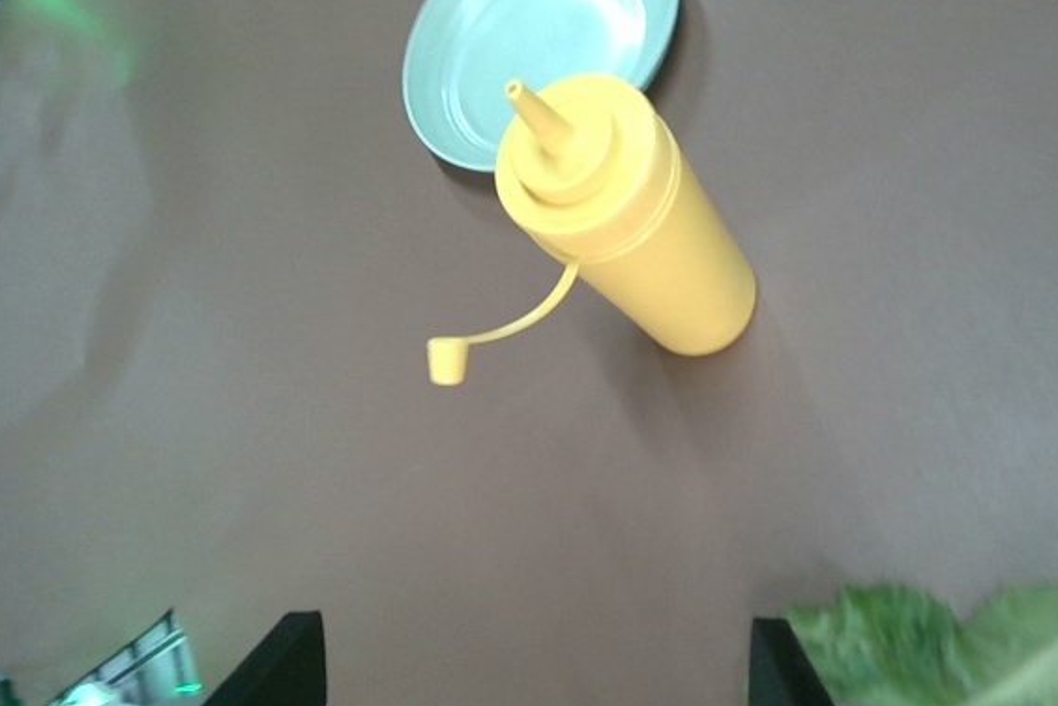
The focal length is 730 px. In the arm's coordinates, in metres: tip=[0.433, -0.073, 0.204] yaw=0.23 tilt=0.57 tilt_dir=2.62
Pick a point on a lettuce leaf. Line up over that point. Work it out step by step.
Lettuce leaf: pixel (1043, 669)
Where the gripper would land: (750, 595)
Gap right in the image ≈ 0.115 m
Gap up in the image ≈ -0.026 m
Image right, in the arm's axes = (cos(yaw), sin(yaw)) = (cos(0.23), sin(0.23)) = (0.974, 0.228)
Image up, in the arm's axes = (-sin(yaw), cos(yaw)) = (-0.228, 0.974)
Move = gap right · image right + gap up · image up = 0.115 · (0.974, 0.228) + (-0.026) · (-0.228, 0.974) = (0.118, 0.001) m
New position = tip + move = (0.433, -0.073) + (0.118, 0.001) = (0.551, -0.072) m
Length of the move = √(0.118² + 0.001²) = 0.118 m
Lined up before the move (within 0.02 m)? 0.118 ≥ 0.02, so no
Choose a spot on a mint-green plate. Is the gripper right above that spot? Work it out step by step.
Mint-green plate: pixel (543, 2)
Where the gripper would land: (750, 595)
Gap right in the image ≈ -0.112 m
Gap up in the image ≈ 0.382 m
Image right, in the arm's axes = (cos(yaw), sin(yaw)) = (cos(0.23), sin(0.23)) = (0.974, 0.228)
Image up, in the arm's axes = (-sin(yaw), cos(yaw)) = (-0.228, 0.974)
Move = gap right · image right + gap up · image up = -0.112 · (0.974, 0.228) + 0.382 · (-0.228, 0.974) = (-0.196, 0.347) m
New position = tip + move = (0.433, -0.073) + (-0.196, 0.347) = (0.237, 0.274) m
Length of the move = √((-0.196)² + 0.347²) = 0.399 m
Lined up (within 0.02 m)? 0.399 ≥ 0.02, so no
